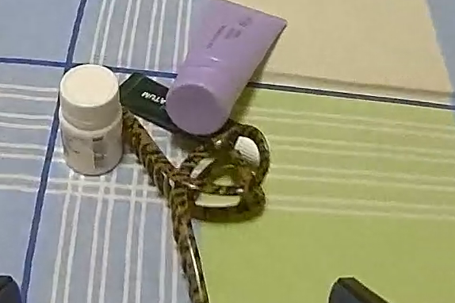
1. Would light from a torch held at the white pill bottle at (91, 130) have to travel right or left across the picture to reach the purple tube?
Right.
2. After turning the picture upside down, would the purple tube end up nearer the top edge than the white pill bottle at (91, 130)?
No.
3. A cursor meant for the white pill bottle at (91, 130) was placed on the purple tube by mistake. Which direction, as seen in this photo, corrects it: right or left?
Left.
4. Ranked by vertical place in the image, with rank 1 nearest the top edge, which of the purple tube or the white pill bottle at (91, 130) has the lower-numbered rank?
The purple tube.
